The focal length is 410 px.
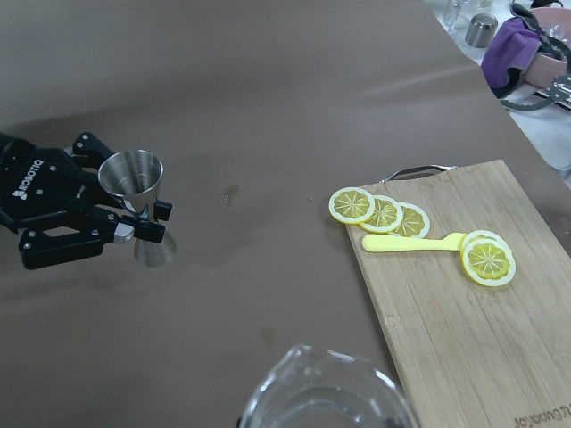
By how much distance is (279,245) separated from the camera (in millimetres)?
521

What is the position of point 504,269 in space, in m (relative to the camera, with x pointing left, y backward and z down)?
(-0.246, -0.465, 0.064)

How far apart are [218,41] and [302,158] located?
1.127 feet

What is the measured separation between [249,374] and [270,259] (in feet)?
0.45

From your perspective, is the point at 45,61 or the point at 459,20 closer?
the point at 45,61

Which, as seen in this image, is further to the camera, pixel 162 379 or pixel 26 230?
pixel 162 379

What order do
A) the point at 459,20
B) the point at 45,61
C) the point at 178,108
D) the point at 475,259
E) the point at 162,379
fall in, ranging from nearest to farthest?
1. the point at 162,379
2. the point at 475,259
3. the point at 178,108
4. the point at 45,61
5. the point at 459,20

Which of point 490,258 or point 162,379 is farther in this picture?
point 490,258

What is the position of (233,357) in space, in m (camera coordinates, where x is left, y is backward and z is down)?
(0.057, -0.443, 0.155)

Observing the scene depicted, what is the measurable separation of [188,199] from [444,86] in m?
0.46

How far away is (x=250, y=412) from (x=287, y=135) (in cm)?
39.3

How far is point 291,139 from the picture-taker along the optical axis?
2.068 ft

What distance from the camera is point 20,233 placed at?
1.087 ft

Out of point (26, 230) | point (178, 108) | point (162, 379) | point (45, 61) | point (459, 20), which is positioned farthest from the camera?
point (459, 20)

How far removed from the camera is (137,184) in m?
0.36

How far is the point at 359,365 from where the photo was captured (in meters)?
0.43

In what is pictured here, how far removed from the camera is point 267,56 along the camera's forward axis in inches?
29.76

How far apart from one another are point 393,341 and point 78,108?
605 millimetres

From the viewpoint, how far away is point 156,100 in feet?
2.27

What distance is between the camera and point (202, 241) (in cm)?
52.9

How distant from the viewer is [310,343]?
449 millimetres

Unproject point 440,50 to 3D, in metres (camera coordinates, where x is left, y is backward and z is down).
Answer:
(-0.279, -0.749, -0.295)

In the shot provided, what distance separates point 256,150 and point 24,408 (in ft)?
1.38
